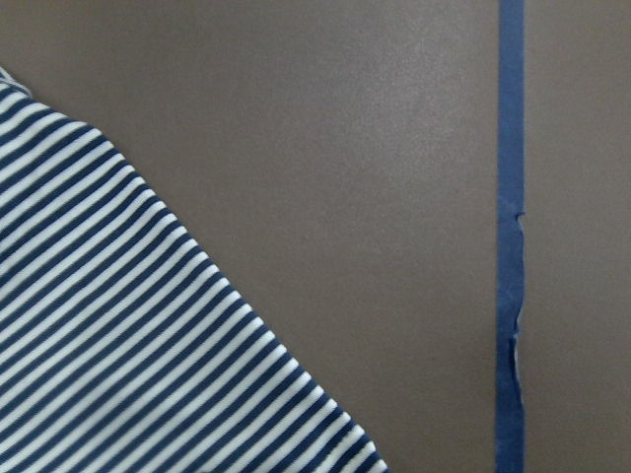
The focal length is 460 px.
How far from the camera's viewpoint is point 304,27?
0.187m

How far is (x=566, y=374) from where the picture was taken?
0.161 metres

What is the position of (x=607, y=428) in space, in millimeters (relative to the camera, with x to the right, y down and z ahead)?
(101, 67, 157)

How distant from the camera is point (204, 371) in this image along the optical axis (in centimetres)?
15.9

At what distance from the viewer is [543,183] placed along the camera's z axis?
174 mm

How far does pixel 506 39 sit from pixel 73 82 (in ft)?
0.576

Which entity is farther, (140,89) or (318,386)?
(140,89)

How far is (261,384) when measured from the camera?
15.8 cm

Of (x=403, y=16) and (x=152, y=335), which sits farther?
(x=403, y=16)

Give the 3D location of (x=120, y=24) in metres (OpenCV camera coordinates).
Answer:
(-0.081, -0.087, 0.187)

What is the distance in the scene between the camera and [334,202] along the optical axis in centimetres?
17.3

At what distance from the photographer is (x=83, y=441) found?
15.5cm

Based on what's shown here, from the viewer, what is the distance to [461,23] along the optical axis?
7.35 inches

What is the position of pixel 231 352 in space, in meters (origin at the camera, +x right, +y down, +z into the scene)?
(-0.030, 0.041, 0.160)

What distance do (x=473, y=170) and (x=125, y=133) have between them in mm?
136

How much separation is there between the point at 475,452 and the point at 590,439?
0.132ft

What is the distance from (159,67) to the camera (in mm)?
184

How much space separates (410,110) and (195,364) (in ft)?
0.409

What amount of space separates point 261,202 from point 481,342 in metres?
0.095

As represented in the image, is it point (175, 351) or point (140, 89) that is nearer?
point (175, 351)
